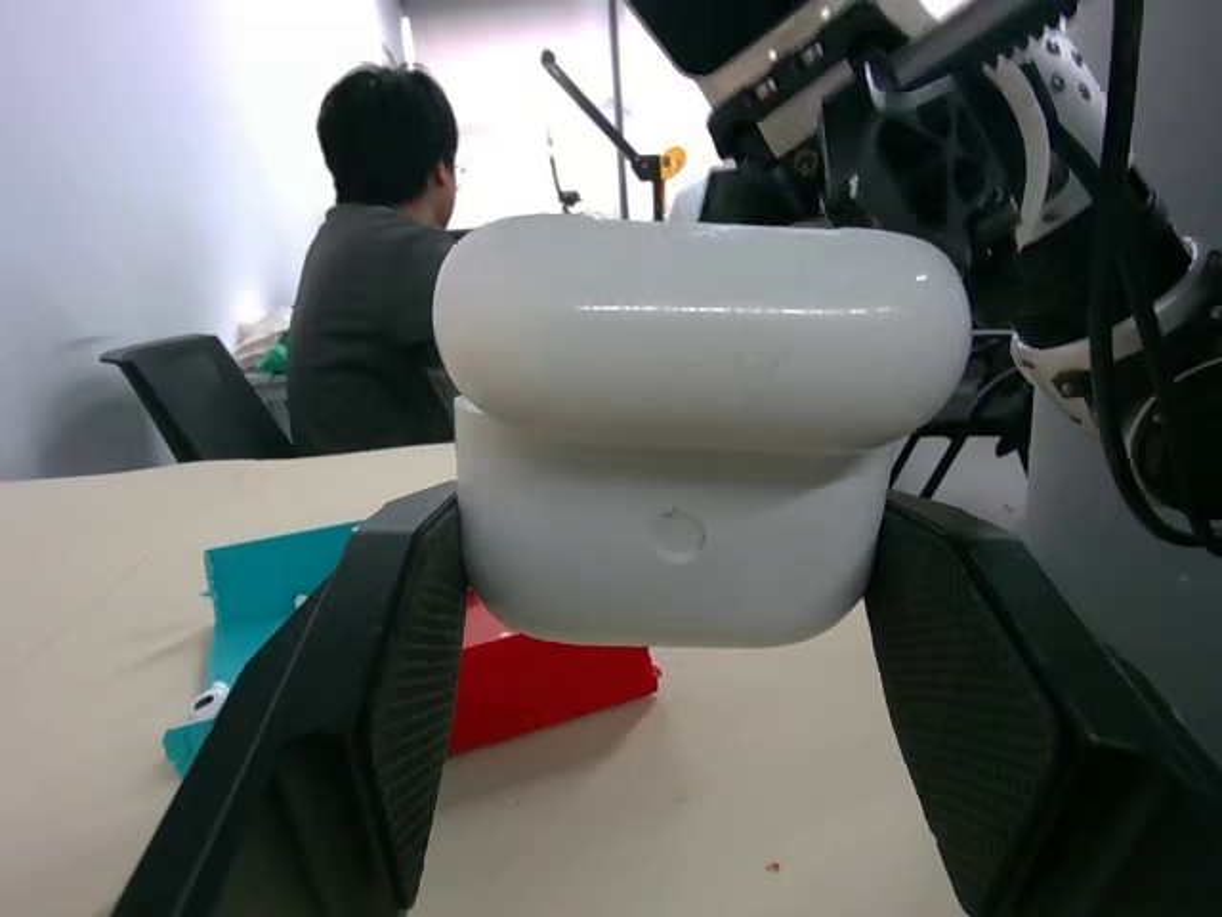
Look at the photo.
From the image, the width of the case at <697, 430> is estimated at 49 millimeters.
